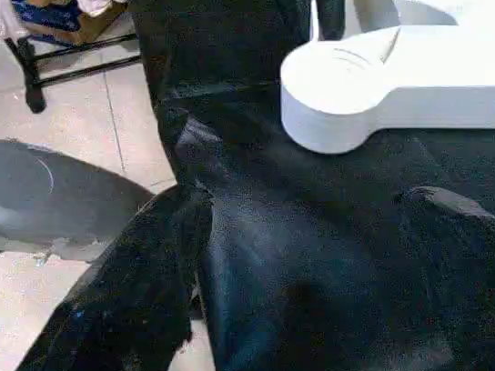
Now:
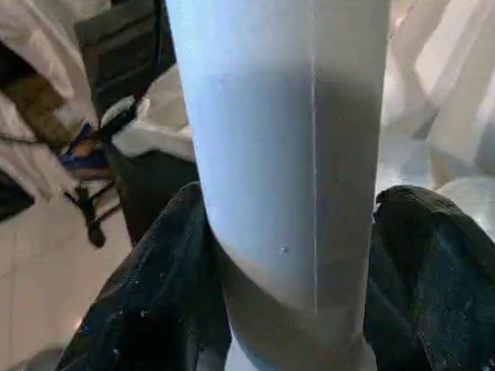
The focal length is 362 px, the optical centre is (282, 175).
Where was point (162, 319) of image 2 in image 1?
on the gripper
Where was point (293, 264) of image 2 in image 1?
out of view
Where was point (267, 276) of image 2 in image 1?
out of view
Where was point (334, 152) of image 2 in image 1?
out of view
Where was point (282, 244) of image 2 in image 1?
out of view
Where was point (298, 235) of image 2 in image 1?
out of view
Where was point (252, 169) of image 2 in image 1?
out of view
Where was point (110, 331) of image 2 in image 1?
on the gripper
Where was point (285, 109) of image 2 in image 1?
out of view
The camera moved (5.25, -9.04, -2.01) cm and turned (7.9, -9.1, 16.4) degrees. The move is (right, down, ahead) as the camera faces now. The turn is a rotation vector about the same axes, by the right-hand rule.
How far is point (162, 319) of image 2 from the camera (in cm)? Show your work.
In image 1: it moves with the camera, so can't triangulate
Depth ≈ 6.3 cm
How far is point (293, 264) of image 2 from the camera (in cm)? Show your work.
In image 1: out of view, so can't triangulate
Depth ≈ 8.2 cm
